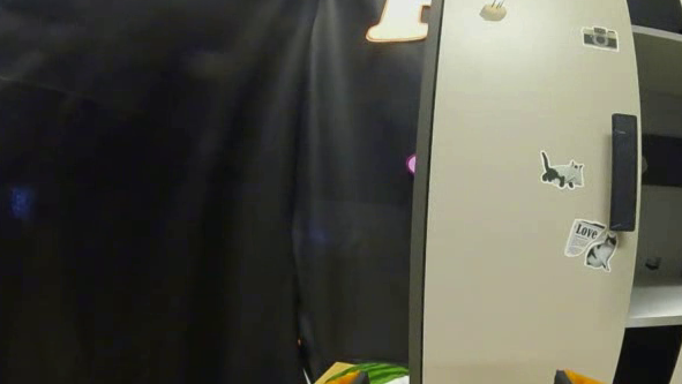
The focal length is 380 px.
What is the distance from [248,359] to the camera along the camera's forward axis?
2.518ft

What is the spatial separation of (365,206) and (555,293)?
1.917 ft

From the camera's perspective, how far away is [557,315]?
0.34m

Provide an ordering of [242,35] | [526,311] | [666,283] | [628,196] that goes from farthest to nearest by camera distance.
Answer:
[242,35]
[666,283]
[526,311]
[628,196]

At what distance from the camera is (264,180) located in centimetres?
86.9

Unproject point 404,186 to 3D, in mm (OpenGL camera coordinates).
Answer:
(148, 16, -857)

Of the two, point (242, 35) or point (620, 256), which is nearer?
point (620, 256)

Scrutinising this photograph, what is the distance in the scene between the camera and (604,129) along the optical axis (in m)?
0.32

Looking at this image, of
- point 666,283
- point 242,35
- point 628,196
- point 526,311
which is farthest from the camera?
point 242,35

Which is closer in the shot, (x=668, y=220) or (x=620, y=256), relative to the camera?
(x=620, y=256)

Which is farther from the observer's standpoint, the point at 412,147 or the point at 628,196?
the point at 412,147

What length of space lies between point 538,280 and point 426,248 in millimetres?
133

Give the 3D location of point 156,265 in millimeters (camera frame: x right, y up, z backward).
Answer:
(-343, -135, -595)

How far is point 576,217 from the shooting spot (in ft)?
1.10

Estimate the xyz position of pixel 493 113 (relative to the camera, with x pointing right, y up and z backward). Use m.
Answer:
(0.163, 0.102, -0.375)

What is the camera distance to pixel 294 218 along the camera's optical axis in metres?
0.97

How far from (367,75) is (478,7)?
523 mm

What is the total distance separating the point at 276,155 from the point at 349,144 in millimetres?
182

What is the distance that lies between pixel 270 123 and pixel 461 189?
613mm

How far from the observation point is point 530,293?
0.35m

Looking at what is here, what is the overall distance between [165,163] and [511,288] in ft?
1.97

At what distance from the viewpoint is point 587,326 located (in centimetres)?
32.0

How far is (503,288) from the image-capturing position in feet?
1.19
